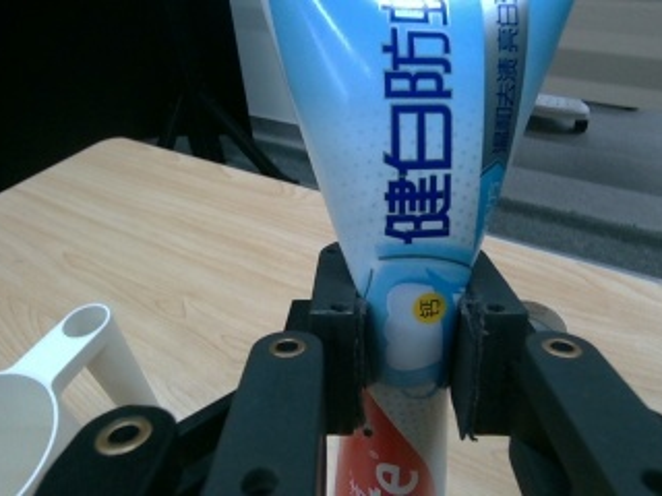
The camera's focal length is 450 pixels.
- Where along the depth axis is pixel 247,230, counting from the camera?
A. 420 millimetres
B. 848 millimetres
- A. 420 millimetres
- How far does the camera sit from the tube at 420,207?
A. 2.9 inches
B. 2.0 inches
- A. 2.9 inches
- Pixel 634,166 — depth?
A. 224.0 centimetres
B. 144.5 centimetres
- B. 144.5 centimetres
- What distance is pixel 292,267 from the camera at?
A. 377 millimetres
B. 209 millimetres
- A. 377 millimetres
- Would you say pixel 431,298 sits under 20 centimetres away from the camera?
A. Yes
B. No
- A. Yes
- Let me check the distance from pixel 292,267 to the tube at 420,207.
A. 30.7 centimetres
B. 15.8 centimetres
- A. 30.7 centimetres
